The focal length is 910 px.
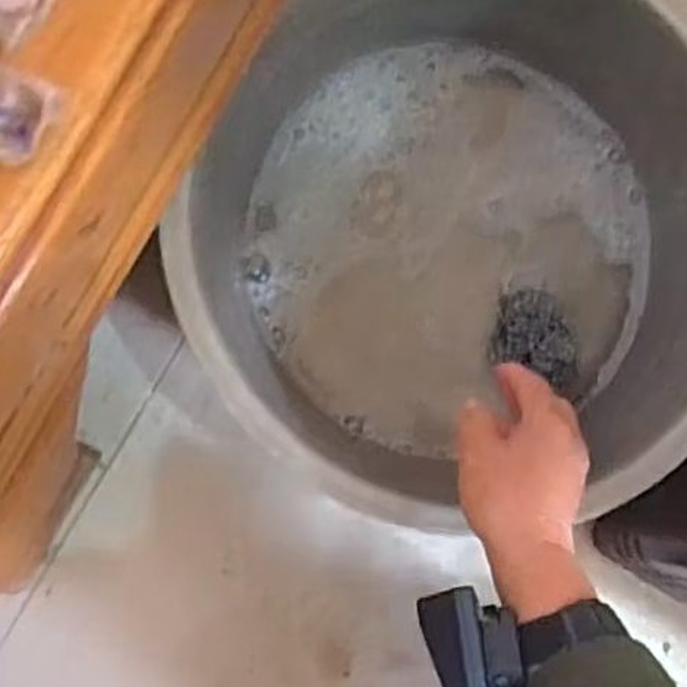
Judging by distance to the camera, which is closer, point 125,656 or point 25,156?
point 25,156

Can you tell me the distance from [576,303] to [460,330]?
0.100m

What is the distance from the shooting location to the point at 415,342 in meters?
0.710

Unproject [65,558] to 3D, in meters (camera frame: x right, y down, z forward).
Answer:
(-0.213, 0.166, 0.689)

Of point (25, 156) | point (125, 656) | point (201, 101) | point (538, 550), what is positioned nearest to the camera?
point (25, 156)

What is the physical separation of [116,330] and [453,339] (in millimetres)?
257

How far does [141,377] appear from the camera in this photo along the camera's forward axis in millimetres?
710

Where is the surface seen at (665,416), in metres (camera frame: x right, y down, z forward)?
(0.231, 0.053, 0.643)

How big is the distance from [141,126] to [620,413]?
0.420m

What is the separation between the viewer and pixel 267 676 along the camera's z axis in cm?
69.3

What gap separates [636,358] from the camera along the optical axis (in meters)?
0.716

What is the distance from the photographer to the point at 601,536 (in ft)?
2.365

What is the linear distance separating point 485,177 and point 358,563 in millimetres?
316

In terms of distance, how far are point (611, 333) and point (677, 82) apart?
18.5 centimetres

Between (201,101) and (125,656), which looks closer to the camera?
(201,101)

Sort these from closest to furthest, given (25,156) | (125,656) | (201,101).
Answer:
(25,156)
(201,101)
(125,656)

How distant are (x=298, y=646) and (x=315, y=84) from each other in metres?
0.432

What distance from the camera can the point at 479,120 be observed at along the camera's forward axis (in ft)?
2.399

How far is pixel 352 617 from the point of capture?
0.699 meters

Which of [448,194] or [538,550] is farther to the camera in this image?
[448,194]

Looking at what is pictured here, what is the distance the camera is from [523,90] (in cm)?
73.8

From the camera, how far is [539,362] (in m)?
0.679

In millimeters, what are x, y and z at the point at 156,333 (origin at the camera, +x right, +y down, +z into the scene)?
(-143, -5, 711)
